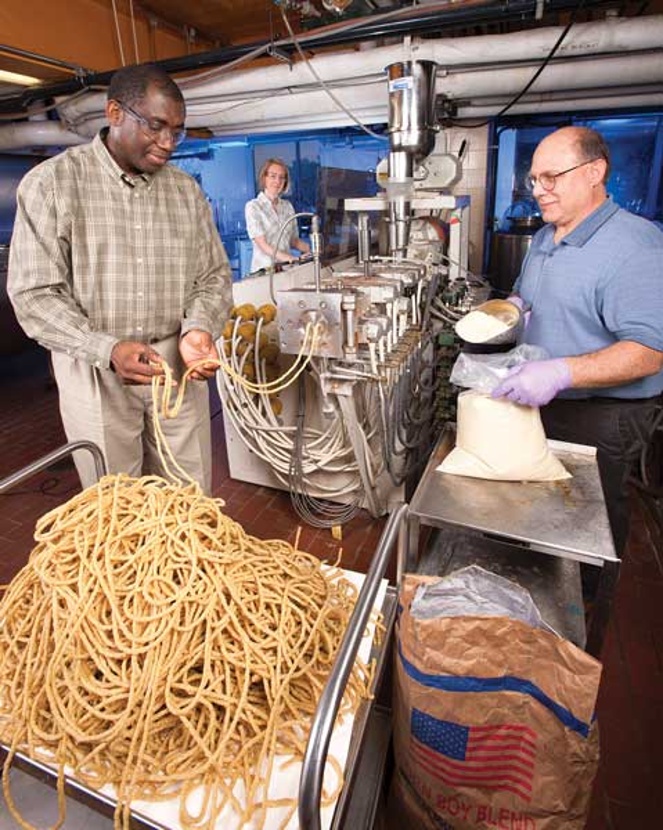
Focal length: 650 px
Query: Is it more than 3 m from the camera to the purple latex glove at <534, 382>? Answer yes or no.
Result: No
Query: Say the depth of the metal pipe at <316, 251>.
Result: The metal pipe at <316, 251> sits about 1.62 m away.
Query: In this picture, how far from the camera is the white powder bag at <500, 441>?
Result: Maybe 1.33 m.
